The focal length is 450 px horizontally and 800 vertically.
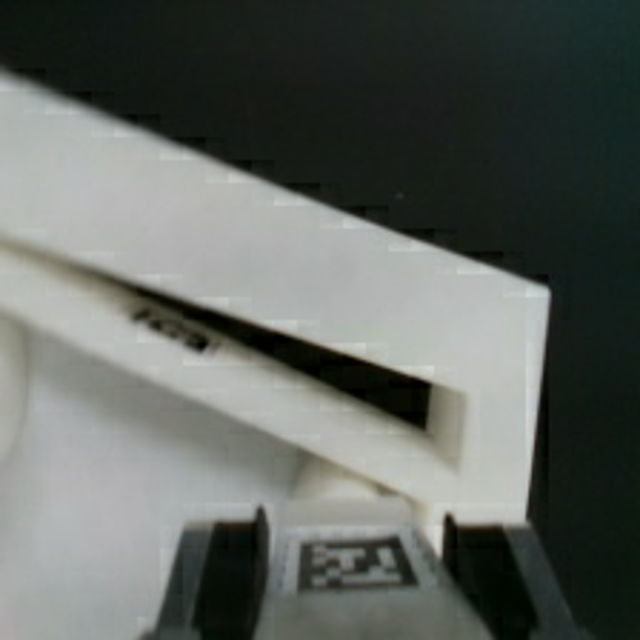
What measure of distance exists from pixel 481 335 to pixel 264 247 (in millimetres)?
60

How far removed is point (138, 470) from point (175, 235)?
52 millimetres

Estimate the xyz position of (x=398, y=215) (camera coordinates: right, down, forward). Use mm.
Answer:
(24, -18, 148)

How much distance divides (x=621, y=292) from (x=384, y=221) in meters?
0.084

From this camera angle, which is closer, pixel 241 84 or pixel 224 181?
pixel 224 181

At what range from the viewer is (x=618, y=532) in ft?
0.520

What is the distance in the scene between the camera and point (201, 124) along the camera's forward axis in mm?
141

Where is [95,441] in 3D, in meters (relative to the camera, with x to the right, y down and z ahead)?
(-0.071, 0.022, 0.140)

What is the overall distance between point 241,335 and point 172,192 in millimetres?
35

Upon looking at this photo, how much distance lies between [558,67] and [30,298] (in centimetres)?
16.1

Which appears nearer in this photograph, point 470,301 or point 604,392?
point 470,301

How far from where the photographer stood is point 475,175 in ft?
0.490

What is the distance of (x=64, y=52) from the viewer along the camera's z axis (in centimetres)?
13.6

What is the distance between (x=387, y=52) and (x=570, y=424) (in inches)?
3.72

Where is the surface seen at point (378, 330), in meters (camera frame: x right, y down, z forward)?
(0.014, 0.002, 0.120)

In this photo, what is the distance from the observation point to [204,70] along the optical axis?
140 mm

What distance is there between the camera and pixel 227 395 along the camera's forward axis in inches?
4.62

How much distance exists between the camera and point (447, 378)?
0.122 meters

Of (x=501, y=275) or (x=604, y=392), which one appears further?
(x=604, y=392)

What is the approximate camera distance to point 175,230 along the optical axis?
0.114 metres

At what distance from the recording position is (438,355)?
0.121 metres
